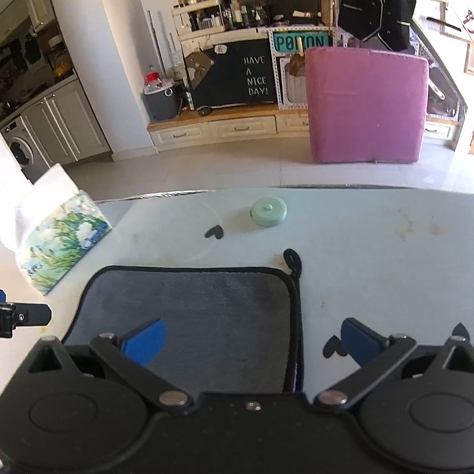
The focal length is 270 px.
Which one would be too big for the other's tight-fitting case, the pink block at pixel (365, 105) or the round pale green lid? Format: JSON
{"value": "the pink block"}
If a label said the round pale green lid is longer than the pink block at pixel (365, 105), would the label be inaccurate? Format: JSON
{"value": "yes"}
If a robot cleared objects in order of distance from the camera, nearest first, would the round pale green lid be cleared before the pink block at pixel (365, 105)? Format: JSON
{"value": "yes"}
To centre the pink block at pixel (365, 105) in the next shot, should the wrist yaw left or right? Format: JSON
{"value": "right"}
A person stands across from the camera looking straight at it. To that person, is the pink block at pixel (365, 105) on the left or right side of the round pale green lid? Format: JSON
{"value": "left"}
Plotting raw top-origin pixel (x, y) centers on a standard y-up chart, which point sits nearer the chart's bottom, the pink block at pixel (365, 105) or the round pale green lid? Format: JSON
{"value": "the pink block"}
